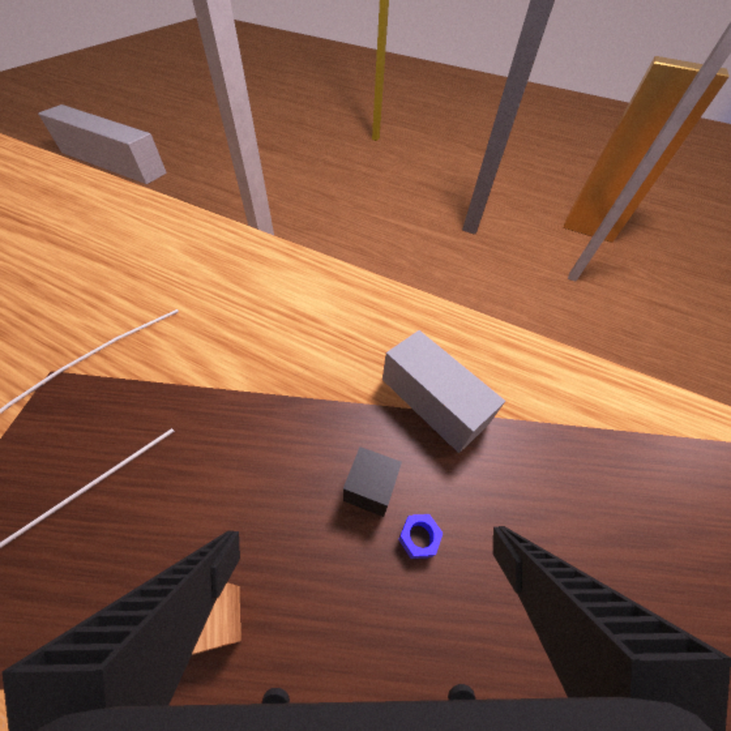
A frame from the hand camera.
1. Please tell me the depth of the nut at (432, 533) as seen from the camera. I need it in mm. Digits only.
251
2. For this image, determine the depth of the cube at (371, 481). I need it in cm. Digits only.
24.8
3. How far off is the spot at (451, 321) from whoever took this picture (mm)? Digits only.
383
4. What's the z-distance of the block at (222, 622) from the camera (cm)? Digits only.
20.1
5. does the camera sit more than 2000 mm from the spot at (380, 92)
Yes.
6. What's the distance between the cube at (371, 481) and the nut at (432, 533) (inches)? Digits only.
2.2
